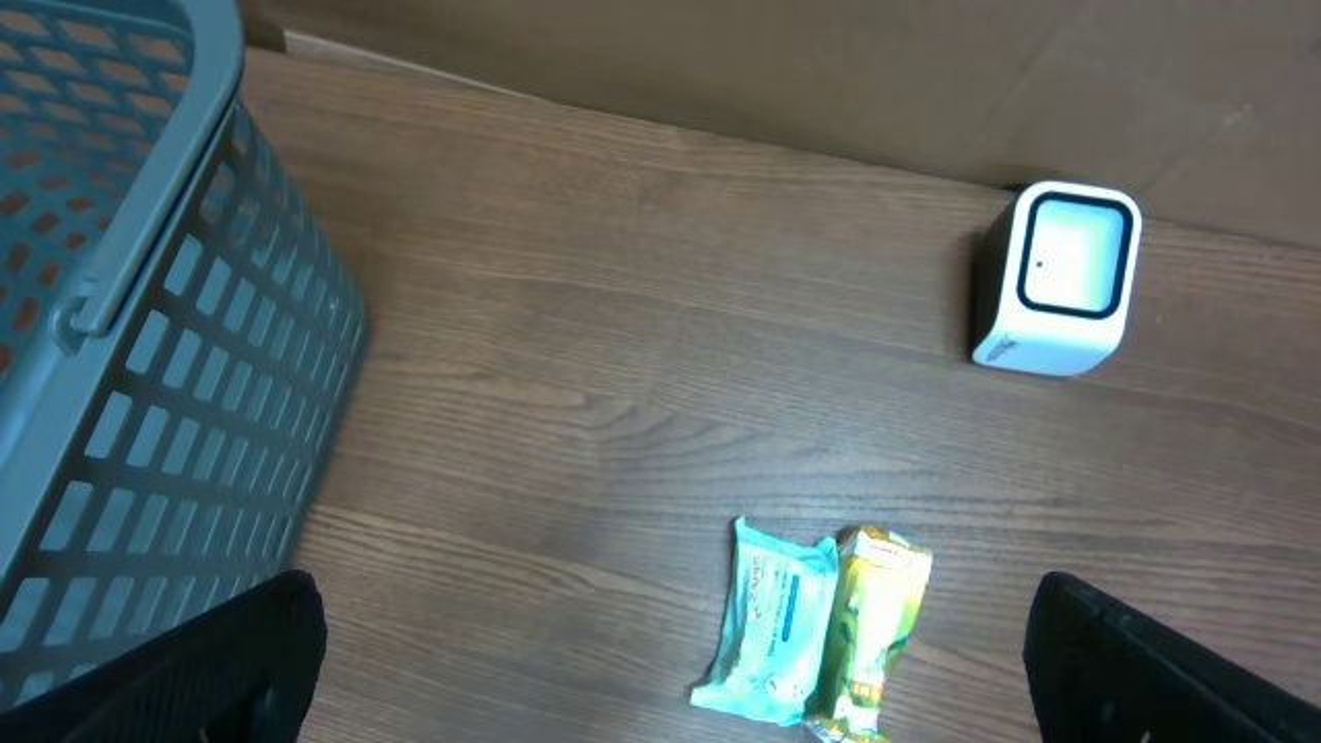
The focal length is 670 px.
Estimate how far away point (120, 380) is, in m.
0.25
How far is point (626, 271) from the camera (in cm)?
54.7
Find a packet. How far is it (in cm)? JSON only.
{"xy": [758, 688], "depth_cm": 43.0}
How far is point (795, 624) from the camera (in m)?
0.44
